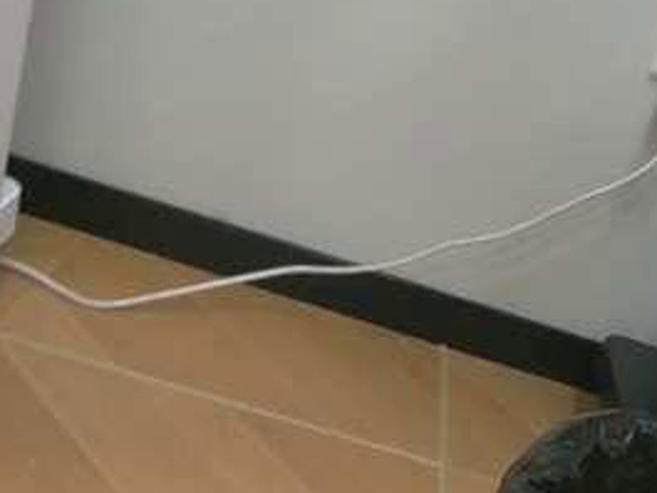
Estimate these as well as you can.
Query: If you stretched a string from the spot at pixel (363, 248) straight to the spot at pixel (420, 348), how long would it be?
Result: Approx. 12.3 centimeters.
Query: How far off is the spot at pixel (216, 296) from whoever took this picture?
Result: Approx. 103.3 centimeters.
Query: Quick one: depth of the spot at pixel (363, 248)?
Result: Approx. 105.0 centimeters.
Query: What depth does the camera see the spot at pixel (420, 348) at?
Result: Approx. 105.1 centimeters.
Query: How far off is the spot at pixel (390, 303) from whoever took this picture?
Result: Approx. 106.1 centimeters.
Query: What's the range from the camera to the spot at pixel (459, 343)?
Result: Approx. 106.8 centimeters.
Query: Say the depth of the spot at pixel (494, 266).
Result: Approx. 103.8 centimeters.
